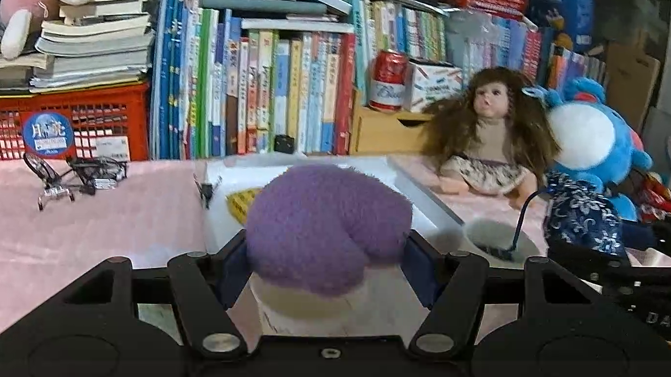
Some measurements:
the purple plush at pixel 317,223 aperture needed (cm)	6.0
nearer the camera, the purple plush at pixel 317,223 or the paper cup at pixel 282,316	purple plush
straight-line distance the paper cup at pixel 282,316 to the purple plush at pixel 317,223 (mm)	98
